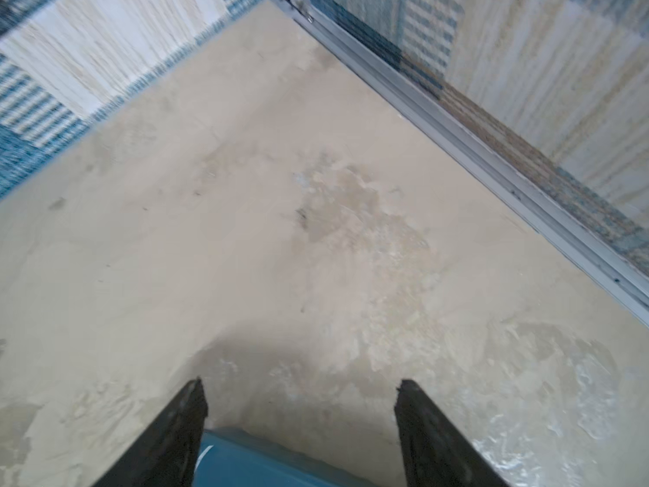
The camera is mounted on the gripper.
Of the two, the point at column 439, row 16 and the point at column 137, row 0, the one nearest the camera is the point at column 439, row 16.
Of the two, the point at column 394, row 200 and the point at column 309, row 119, the one nearest the camera is the point at column 394, row 200.
Of the two, the point at column 420, row 190 and the point at column 198, row 72, the one nearest the camera is the point at column 420, row 190.
The depth of the point at column 555, row 145 is 10.4 inches.
Measured in 3D, the distance from the point at column 309, row 119 to the point at column 394, row 200 is 5.1 inches.
The point at column 137, row 0 lies at a distance from the point at column 439, row 16 of about 14.0 inches.
